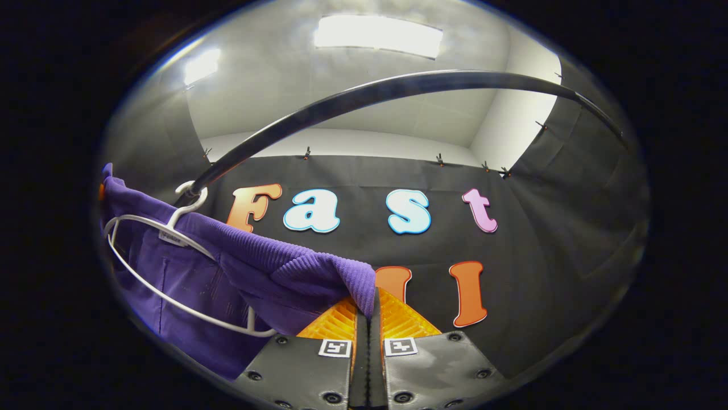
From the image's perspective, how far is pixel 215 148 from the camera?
62.7 centimetres
